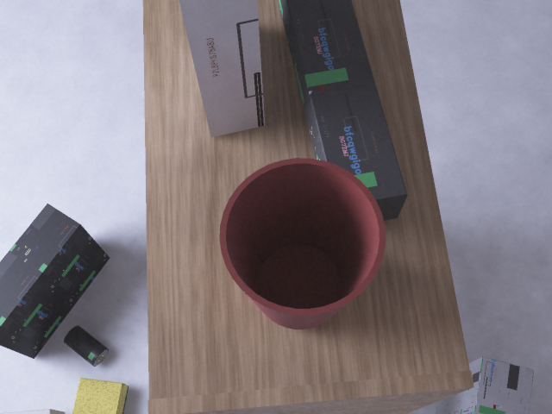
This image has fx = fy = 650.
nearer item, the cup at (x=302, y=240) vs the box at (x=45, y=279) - the cup
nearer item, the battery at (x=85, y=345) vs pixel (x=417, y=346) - pixel (x=417, y=346)
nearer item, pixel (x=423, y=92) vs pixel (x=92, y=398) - pixel (x=92, y=398)
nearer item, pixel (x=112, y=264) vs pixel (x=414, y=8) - pixel (x=112, y=264)
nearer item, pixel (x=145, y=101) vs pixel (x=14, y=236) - pixel (x=145, y=101)
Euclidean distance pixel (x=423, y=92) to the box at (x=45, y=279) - 71.0 cm
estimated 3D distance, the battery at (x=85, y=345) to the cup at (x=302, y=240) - 68.9 cm
